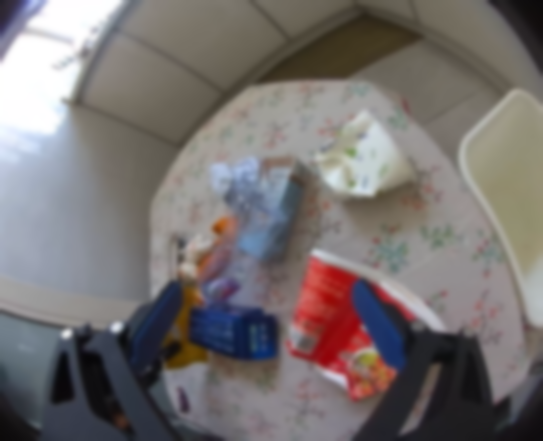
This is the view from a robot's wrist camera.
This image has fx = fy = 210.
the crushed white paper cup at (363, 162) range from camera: 17.5 centimetres
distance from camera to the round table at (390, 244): 17.1 centimetres
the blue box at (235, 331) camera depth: 21.2 centimetres
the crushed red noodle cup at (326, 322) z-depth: 14.6 centimetres
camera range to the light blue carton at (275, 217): 21.8 centimetres
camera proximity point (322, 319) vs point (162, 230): point (322, 319)
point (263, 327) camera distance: 21.5 centimetres
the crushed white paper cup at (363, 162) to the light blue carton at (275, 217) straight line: 10.5 centimetres
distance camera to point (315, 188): 23.7 centimetres
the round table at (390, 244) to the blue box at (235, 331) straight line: 18.7 centimetres
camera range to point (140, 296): 55.2 centimetres
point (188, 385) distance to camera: 30.2 centimetres
